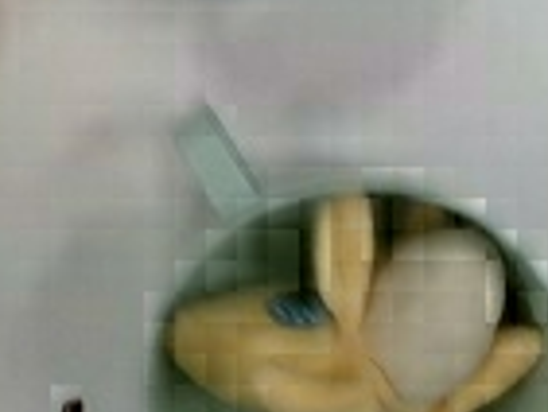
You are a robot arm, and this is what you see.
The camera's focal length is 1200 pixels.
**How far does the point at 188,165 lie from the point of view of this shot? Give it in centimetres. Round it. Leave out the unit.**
42

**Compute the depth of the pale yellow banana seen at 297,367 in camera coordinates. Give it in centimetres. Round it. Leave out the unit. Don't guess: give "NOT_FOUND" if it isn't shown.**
38

